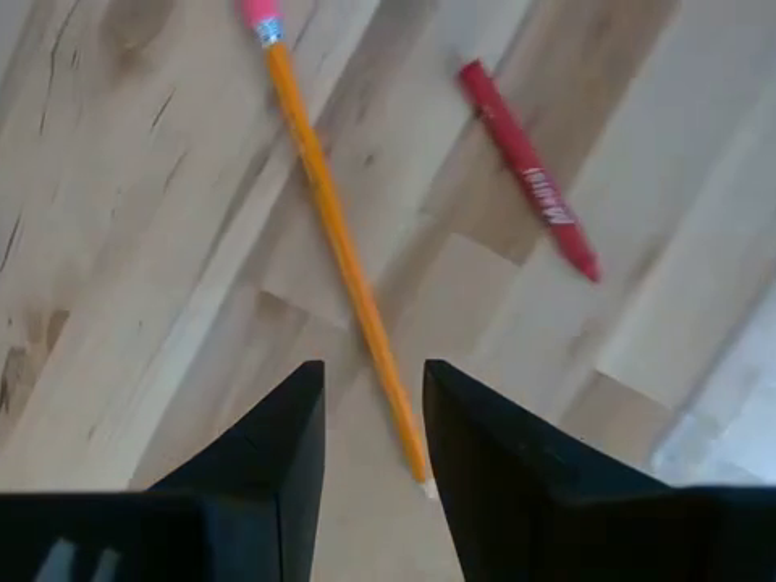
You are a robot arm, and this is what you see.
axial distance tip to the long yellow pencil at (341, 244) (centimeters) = 8.0
